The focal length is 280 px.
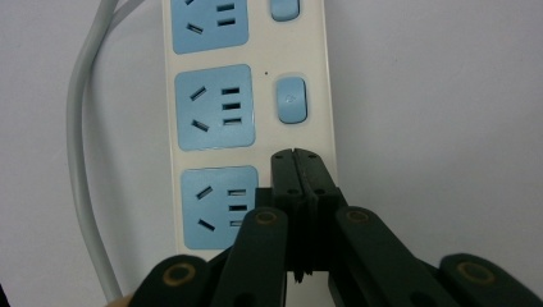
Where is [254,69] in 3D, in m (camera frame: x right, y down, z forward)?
(-0.007, -0.034, 0.114)

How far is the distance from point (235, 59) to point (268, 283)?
0.091m

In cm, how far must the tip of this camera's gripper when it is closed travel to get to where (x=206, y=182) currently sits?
3.7

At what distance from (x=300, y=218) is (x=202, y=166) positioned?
0.056 m

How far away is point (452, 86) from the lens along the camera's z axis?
127 millimetres

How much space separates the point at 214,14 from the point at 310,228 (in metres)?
0.096

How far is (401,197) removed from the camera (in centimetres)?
13.0

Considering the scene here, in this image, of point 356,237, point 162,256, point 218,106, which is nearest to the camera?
point 356,237

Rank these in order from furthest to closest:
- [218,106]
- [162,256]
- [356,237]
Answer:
[162,256], [218,106], [356,237]

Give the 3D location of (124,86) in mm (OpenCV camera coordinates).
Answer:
(-85, -39, 159)

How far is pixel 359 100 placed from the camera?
13.5 centimetres

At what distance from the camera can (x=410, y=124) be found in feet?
0.426

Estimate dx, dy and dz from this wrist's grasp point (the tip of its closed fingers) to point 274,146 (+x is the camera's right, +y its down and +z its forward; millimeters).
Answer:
(-8, -10, -2)

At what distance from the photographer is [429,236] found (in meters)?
0.127

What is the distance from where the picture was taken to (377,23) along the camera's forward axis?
0.438 ft

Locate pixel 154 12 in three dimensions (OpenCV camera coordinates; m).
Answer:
(-0.067, -0.081, 0.157)

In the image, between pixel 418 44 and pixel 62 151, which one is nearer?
pixel 418 44

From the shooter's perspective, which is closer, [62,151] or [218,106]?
[218,106]

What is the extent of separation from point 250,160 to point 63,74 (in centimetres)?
14.0

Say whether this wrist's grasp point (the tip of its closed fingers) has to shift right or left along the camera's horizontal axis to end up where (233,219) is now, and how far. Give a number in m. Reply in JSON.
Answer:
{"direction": "left", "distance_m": 0.025}

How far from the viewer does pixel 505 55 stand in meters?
0.123

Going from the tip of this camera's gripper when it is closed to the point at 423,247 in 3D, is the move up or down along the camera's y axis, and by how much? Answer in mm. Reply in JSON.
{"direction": "down", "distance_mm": 36}

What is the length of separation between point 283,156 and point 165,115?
0.270ft

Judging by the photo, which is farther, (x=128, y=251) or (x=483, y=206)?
(x=128, y=251)

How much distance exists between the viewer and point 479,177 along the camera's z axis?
0.124m

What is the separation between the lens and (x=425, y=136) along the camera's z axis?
12.9cm
